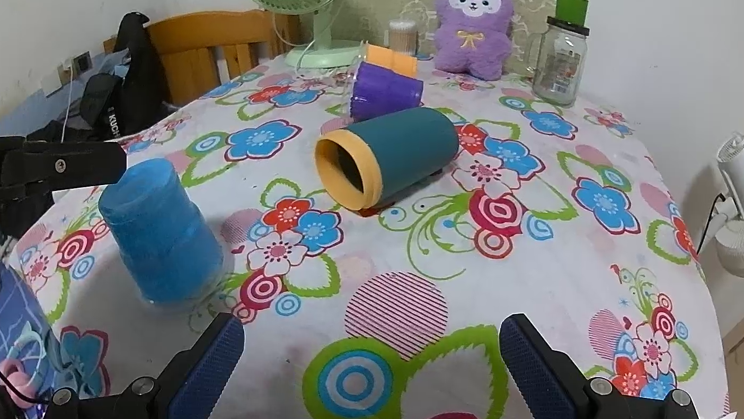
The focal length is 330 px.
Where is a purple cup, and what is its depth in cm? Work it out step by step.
Position in the image: (384, 91)
Endpoints: (352, 90), (421, 103)
Apparent size = √((421 - 352)² + (103 - 90)²) = 70 px
Actual size ≈ 7.2 cm
Distance from the camera = focal length · actual size / apparent size = 330 · 7.2 / 70 = 33.9 cm
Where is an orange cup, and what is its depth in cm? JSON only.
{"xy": [392, 60], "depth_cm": 39.1}
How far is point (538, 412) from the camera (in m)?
0.076
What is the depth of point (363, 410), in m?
0.141
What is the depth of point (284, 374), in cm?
15.5
